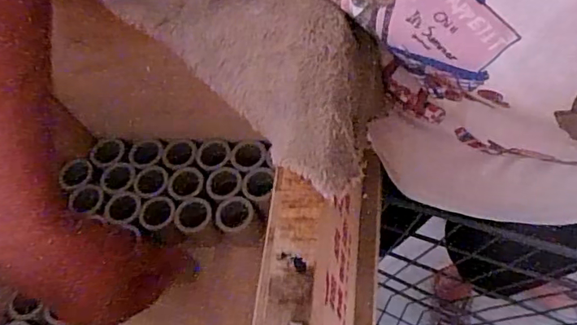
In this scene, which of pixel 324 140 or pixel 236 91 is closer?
pixel 324 140

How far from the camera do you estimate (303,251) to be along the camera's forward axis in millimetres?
154

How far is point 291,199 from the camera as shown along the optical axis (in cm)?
16.5

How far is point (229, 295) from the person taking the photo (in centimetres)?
40.7

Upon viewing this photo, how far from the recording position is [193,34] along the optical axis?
0.848ft

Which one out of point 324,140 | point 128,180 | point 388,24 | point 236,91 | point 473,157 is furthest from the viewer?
point 128,180

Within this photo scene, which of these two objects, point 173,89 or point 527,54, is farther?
point 173,89

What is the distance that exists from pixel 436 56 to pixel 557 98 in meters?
0.050

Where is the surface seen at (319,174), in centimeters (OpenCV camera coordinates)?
(1.1, 0.4, 16.4)

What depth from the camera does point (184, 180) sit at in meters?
0.451

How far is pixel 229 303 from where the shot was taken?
405 mm

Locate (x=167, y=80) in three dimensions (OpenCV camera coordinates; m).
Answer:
(-0.104, -0.072, 0.465)

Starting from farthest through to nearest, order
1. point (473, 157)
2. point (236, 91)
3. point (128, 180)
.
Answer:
point (128, 180)
point (473, 157)
point (236, 91)

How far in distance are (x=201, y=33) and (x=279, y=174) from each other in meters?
0.114

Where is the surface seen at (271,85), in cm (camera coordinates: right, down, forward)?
(-0.6, -3.1, 20.9)

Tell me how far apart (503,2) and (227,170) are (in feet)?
1.013

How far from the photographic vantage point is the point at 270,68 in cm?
21.3

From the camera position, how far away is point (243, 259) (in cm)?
41.2

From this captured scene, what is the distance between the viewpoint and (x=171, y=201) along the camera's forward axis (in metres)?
0.443

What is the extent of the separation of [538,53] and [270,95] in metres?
0.105

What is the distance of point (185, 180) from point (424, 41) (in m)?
0.299

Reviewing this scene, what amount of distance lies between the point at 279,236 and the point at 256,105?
0.079 meters

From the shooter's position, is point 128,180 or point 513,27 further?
point 128,180
